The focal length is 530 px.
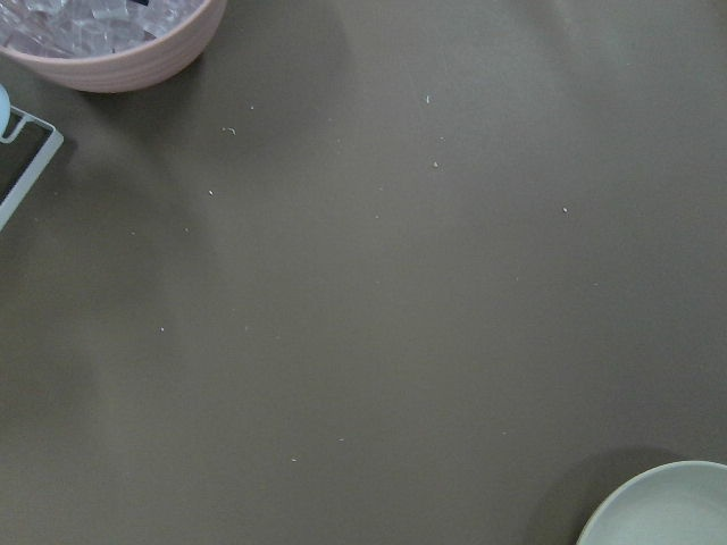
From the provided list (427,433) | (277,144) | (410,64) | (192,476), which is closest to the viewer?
(192,476)

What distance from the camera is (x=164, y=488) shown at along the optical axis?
0.358 meters

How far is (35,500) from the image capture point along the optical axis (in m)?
0.348

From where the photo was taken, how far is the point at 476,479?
382 mm

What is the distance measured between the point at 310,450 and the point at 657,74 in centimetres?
44.2

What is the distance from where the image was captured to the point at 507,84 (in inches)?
17.96

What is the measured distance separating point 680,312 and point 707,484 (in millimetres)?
130

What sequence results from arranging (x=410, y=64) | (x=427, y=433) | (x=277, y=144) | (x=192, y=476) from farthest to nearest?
1. (x=410, y=64)
2. (x=277, y=144)
3. (x=427, y=433)
4. (x=192, y=476)

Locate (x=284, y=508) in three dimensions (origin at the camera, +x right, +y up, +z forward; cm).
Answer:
(-5.5, -16.0, 36.4)

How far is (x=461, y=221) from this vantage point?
424mm

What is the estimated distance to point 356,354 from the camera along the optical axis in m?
0.392

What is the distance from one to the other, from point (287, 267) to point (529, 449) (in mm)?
225

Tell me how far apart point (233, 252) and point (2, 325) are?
16.7 centimetres

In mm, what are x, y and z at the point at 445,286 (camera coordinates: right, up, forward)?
(64, -9, 411)

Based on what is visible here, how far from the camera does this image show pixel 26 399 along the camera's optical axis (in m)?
0.361

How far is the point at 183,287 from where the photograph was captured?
389 mm

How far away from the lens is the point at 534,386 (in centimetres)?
40.1

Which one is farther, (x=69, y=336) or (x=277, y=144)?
(x=277, y=144)

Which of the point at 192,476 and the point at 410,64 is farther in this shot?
the point at 410,64

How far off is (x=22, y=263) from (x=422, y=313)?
0.295m

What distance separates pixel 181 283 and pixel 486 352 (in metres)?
0.235

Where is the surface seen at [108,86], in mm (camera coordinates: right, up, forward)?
(-179, 132, 369)

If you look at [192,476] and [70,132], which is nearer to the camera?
[192,476]
